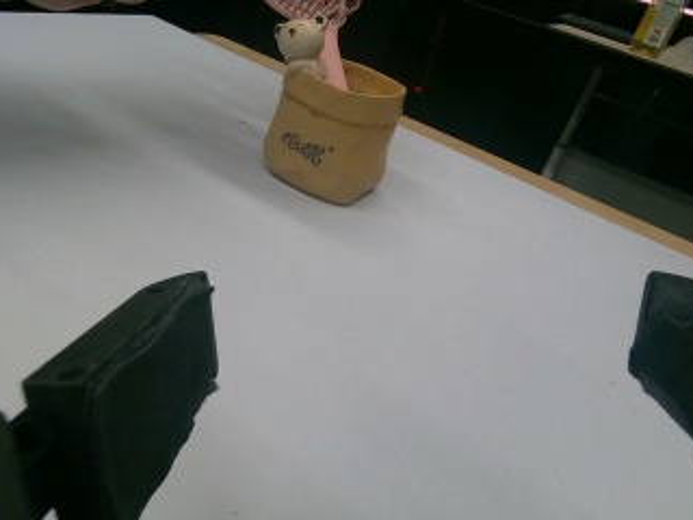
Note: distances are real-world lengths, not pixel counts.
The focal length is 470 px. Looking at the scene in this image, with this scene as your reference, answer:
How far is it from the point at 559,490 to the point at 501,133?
1.689 metres

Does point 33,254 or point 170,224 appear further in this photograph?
point 170,224

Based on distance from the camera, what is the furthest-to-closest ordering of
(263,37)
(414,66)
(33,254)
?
(414,66) > (263,37) > (33,254)

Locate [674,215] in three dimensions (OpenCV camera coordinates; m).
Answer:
(1.117, -0.151, 1.507)

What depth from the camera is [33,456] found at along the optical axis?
2.25 inches

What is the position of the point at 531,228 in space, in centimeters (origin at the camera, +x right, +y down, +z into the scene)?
(14.4, -2.4, 35.4)

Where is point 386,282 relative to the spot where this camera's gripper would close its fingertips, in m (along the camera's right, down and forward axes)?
(0.005, 0.006, 0.150)

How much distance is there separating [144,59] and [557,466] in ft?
1.631

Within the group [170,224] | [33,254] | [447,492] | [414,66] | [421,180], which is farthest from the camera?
[414,66]

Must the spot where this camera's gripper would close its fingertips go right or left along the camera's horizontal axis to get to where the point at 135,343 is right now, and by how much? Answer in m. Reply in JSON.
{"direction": "left", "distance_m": 0.047}

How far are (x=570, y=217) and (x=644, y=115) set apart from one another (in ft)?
4.637

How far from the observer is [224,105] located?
1.403 ft

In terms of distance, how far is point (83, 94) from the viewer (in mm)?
380

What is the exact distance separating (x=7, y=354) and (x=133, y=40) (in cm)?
44.7

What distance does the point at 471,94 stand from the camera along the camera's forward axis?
5.625 feet

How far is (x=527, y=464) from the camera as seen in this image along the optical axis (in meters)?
0.181

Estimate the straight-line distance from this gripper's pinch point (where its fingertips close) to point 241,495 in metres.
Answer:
0.096

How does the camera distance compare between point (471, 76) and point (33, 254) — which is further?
point (471, 76)

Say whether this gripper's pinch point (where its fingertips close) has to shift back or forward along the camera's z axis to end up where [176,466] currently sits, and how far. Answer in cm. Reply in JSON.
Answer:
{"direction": "forward", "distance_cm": 4.6}

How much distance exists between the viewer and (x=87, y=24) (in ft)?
1.725

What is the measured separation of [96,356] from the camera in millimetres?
63

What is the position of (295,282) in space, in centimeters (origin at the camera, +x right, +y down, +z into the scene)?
(-2.5, 1.2, 24.6)

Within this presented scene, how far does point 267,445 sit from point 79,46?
18.06 inches

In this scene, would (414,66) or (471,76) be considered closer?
(471,76)

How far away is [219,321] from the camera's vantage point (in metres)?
0.213

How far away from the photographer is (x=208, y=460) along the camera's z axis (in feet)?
0.529

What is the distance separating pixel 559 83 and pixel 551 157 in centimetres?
24.4
